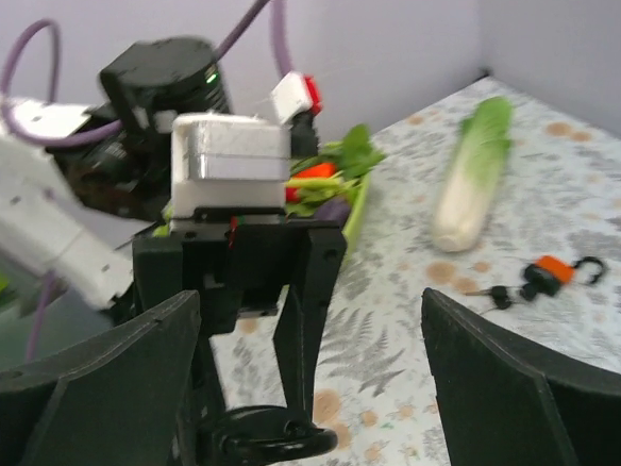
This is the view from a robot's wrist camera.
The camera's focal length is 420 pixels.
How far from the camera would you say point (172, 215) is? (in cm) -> About 21.3 cm from the camera.
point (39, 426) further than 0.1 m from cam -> No.
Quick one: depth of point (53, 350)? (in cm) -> About 71.4 cm.
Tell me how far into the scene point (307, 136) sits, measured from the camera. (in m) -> 0.183 m from the camera.
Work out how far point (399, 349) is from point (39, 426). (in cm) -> approx 49.3 cm
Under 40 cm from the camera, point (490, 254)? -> No.
